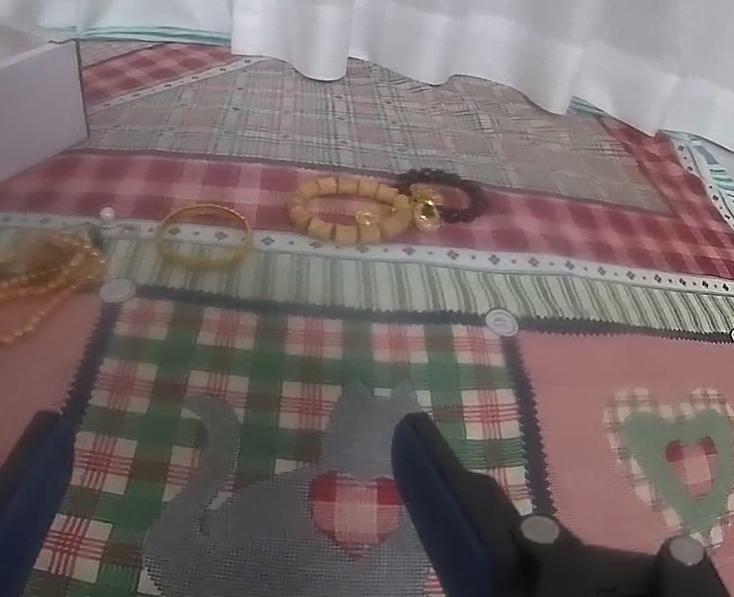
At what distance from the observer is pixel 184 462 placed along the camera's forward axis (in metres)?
0.246

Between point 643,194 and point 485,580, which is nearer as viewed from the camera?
point 485,580

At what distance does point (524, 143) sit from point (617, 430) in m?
0.349

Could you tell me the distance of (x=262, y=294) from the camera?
1.109 feet

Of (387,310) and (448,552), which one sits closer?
(448,552)

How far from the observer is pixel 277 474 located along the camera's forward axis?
253 mm

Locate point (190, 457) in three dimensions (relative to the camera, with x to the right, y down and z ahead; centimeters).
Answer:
(-8.3, 7.9, 25.0)

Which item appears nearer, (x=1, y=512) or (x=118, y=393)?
(x=1, y=512)

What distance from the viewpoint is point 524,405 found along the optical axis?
0.311 meters

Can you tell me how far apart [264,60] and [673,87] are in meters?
0.543

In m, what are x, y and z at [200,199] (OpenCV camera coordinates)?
(-0.125, -0.075, 0.396)

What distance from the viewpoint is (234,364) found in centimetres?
29.6

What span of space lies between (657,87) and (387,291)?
53.4 centimetres

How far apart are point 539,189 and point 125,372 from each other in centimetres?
39.5

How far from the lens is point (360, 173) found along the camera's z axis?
18.04 inches

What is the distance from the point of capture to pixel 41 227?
0.341m

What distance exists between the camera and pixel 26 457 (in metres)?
0.083

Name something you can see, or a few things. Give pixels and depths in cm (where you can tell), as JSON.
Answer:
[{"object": "small pearl", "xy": [109, 216], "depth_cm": 35.8}, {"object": "dark bead bracelet", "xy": [454, 193]}]
